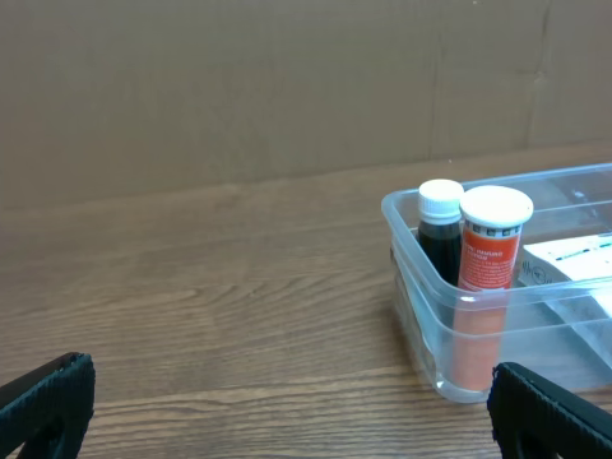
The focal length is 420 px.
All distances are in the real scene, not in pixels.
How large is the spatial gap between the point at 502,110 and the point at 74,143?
2.027 ft

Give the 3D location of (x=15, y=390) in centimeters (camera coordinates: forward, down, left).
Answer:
(7.0, 2.8, 5.1)

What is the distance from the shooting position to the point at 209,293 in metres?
0.394

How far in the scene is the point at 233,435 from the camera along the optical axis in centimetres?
26.4

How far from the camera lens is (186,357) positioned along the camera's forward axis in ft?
1.065

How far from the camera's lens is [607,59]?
586 mm

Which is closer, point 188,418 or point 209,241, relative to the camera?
point 188,418

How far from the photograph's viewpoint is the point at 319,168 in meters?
0.627

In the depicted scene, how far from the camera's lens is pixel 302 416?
27.3 cm

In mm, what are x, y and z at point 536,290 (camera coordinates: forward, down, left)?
(216, 31, -118)

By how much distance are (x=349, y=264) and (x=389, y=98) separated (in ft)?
0.936

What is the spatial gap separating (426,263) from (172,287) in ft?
0.860

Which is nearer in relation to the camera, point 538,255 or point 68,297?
point 538,255

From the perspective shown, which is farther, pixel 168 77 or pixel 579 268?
pixel 168 77

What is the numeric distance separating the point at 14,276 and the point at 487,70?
653mm

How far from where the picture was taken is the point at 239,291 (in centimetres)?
39.5

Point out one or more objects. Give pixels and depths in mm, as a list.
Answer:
- dark bottle [440,230]: 284 mm
- container [430,318]: 240 mm
- orange bottle [494,255]: 212 mm
- brown cardboard wall [263,88]: 563 mm

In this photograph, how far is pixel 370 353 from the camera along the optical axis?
31.5 cm
